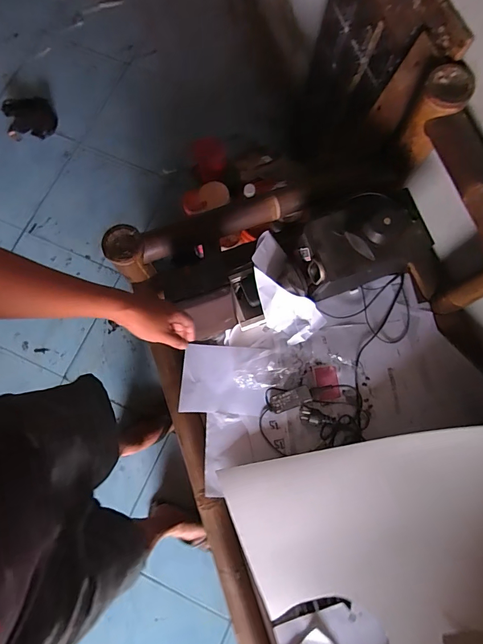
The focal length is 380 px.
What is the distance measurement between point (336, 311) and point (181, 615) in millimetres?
988

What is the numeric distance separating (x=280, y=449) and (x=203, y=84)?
4.475 feet

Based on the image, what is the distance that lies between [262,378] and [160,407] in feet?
1.492

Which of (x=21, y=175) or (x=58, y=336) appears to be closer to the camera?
(x=58, y=336)

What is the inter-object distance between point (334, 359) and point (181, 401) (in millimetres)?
369

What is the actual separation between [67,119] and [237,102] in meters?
0.663

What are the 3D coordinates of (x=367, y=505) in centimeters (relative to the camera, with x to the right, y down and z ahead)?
(26.4, 38.4, 79.1)

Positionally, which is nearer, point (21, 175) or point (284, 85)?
point (284, 85)

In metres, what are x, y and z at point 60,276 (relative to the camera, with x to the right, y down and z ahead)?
(-0.203, -0.051, 0.422)

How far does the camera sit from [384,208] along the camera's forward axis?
0.716 m

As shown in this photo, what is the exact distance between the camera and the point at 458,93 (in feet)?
2.188

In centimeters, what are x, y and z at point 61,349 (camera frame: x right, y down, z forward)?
(-59.8, 9.0, 125.0)

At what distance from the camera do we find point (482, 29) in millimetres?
633

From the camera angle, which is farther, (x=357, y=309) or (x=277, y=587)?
(x=357, y=309)

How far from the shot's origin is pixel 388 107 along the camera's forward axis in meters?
0.815

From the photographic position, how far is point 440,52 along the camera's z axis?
0.691m

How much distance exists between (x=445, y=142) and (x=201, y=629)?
4.510 feet

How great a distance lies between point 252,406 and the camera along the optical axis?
0.878m

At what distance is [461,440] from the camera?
77.8cm

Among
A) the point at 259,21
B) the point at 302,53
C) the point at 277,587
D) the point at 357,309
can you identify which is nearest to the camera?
the point at 277,587

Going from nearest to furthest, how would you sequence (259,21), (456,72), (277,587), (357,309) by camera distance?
(456,72)
(277,587)
(357,309)
(259,21)

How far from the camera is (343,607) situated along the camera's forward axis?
2.565 feet

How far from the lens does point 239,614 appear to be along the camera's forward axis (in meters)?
0.787
